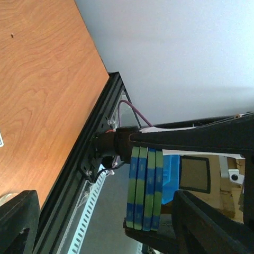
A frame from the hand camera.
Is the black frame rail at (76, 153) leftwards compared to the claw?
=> Yes
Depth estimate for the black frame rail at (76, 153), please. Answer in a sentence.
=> The camera is 0.482 metres from the black frame rail at (76, 153).
